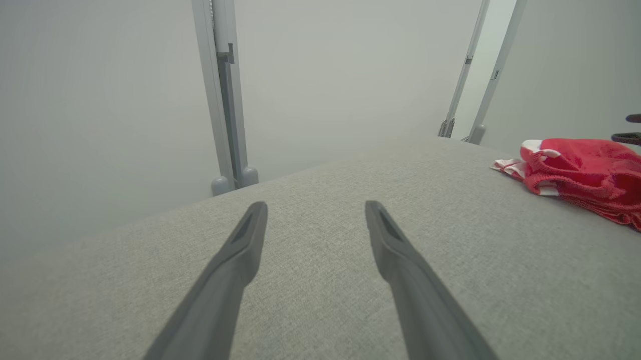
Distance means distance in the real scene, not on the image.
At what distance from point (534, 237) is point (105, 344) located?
33.2 centimetres

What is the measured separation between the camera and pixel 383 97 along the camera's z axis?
78.7 centimetres

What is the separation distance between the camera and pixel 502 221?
0.240m

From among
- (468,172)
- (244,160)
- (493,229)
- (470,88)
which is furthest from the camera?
(470,88)

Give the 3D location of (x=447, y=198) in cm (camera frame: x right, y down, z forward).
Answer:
(14.3, 0.8, 27.5)

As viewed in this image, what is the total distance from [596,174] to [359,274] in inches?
12.04

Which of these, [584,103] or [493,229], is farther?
[584,103]

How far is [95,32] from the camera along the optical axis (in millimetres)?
328

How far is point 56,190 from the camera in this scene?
372 mm

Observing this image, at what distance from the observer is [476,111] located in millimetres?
1015

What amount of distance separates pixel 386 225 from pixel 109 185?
51.5 cm

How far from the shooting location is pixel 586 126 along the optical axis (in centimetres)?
74.1

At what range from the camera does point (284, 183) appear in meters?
0.307

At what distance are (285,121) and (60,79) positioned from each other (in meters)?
0.397

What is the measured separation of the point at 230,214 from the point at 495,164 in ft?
1.220

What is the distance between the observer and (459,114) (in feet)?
3.534

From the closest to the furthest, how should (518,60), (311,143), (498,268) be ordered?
(498,268) → (311,143) → (518,60)

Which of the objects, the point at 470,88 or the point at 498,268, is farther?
the point at 470,88

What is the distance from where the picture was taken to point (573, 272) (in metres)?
0.187

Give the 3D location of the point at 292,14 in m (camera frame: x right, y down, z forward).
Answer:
(-0.057, -0.366, 0.497)

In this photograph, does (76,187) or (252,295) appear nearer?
(252,295)

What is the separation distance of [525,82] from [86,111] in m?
1.222

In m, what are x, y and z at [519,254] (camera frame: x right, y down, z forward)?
(0.166, 0.053, 0.200)
